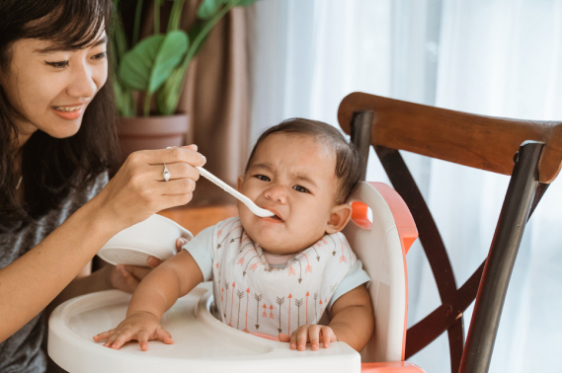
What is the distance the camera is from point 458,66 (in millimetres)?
1519

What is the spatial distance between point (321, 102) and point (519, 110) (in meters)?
0.54

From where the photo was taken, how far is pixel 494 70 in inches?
58.4

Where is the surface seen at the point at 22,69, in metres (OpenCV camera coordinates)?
(-0.37, -0.17, 0.99)

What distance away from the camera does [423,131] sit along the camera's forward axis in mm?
1070

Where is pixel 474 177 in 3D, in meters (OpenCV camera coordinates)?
(0.41, -0.02, 1.53)

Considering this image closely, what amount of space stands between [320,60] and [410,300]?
65 centimetres

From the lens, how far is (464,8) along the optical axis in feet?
4.93

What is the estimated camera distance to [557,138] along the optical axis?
0.84 metres

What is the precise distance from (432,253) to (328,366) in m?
0.46

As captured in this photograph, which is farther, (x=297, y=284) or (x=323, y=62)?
(x=323, y=62)

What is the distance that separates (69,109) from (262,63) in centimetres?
106

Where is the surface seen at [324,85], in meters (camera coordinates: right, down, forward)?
(0.11, -0.26, 1.82)

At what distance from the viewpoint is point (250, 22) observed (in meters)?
2.05

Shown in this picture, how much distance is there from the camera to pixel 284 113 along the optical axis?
200 centimetres

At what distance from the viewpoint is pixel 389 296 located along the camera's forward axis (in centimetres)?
86

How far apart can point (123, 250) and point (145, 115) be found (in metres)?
0.89

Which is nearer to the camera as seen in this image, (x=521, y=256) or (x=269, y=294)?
(x=269, y=294)

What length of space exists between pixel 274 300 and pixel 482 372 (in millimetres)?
272

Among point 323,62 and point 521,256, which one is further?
point 323,62

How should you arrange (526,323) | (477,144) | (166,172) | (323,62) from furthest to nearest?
(323,62) > (526,323) > (477,144) > (166,172)

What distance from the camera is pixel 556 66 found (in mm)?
1400

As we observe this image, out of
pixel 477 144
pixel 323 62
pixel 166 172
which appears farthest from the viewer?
pixel 323 62
